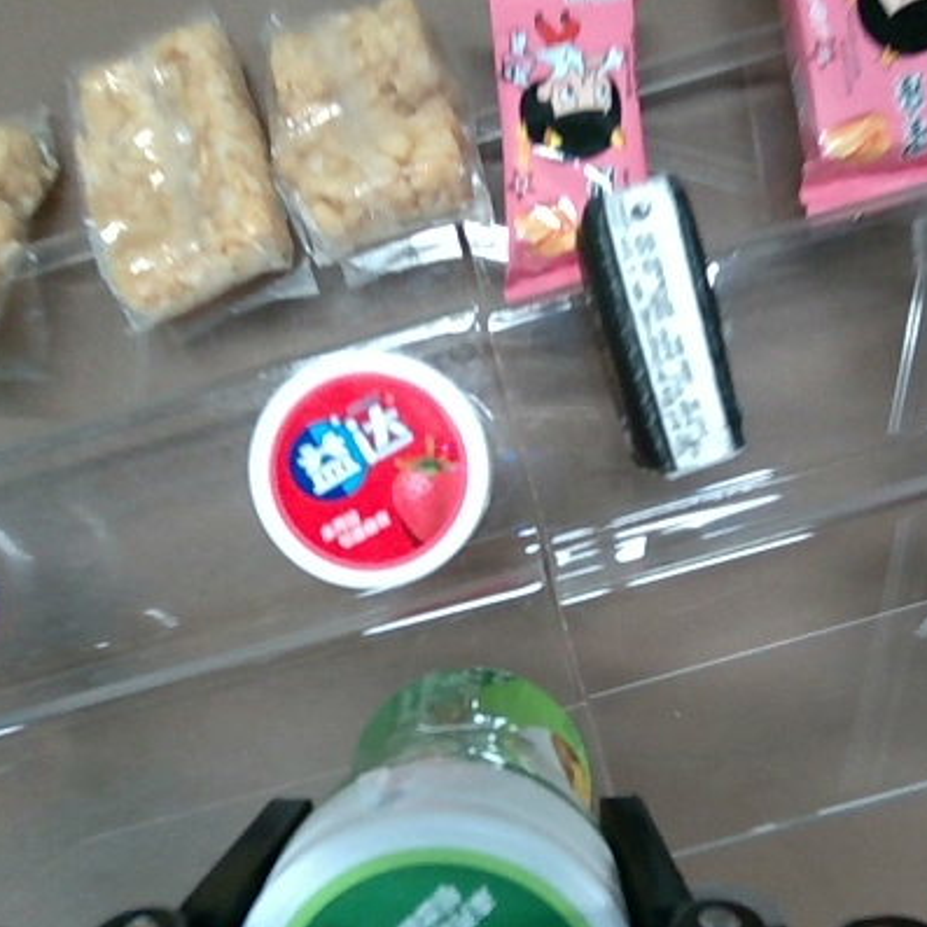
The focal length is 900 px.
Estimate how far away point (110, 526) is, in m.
0.375
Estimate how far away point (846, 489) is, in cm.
37.1
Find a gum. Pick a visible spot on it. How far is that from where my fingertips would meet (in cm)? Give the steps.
Where the fingertips would meet: pixel (462, 829), depth: about 15.5 cm
Gum: pixel (442, 904), depth: about 11.3 cm
Ahead = object depth - fingertip depth = 11.3 - 15.5 = -4.2 cm
Right of the fingertips: about 0.0 cm
Down from the fingertips: about -0.5 cm
Distance = sqrt(ahead^2 + right^2 + down^2) = sqrt((-4.2)^2 + 0.0^2 + (-0.5)^2) = 4.2 cm
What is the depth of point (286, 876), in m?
0.114
